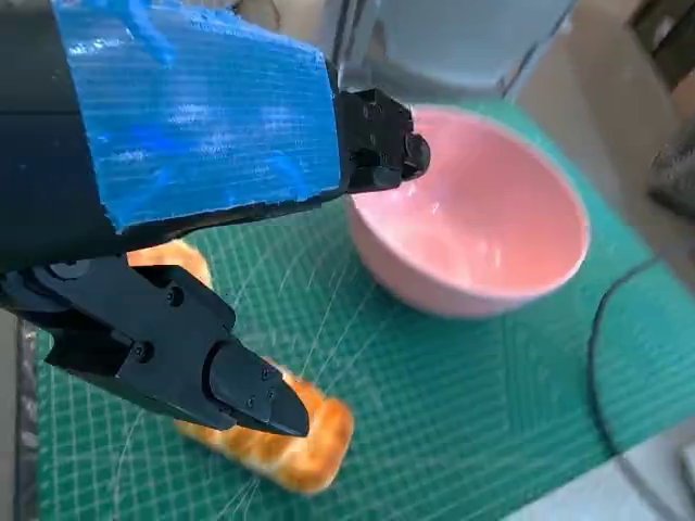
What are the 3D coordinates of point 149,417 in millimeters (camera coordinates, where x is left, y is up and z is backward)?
(127, -100, -273)

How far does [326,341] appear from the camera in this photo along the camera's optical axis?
331 millimetres

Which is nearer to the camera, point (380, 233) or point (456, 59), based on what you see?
point (380, 233)

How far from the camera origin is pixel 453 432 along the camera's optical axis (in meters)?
0.309

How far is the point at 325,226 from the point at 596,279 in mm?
281

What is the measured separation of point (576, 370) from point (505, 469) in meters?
0.118

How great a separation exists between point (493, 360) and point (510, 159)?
0.180 m

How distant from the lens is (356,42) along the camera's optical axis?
1.185 meters

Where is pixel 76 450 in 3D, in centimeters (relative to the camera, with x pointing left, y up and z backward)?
(16.3, -11.3, -25.5)

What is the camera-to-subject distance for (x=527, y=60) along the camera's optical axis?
100.5cm

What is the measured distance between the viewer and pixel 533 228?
0.364 metres

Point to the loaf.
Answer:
[294, 445]

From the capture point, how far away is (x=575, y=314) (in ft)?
1.311

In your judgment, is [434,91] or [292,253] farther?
[434,91]

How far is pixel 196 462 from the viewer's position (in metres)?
0.263

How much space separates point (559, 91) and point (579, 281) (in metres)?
1.755

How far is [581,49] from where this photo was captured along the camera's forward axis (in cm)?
213.9

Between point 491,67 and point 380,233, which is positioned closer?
point 380,233
